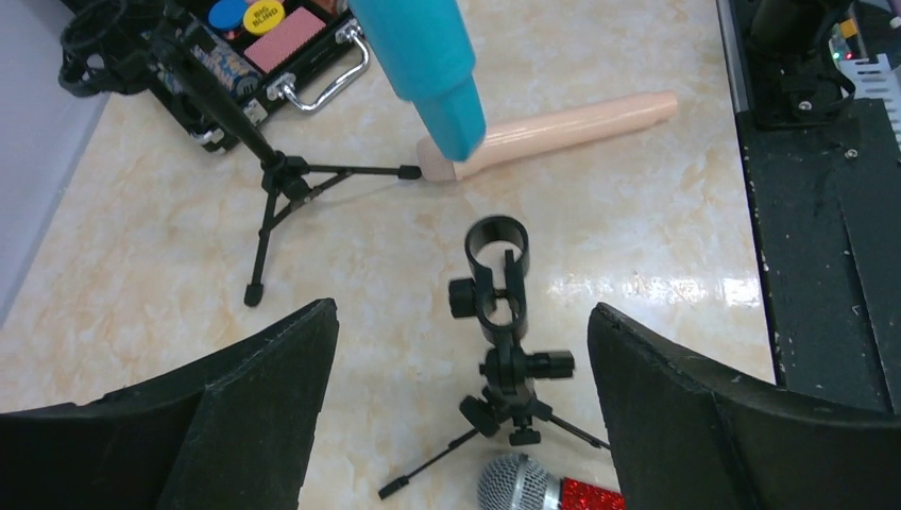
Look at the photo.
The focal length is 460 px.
What is the distance that the fingertips are from the small black tripod stand at x=499, y=319 in meters? No need to be exact.

0.05 m

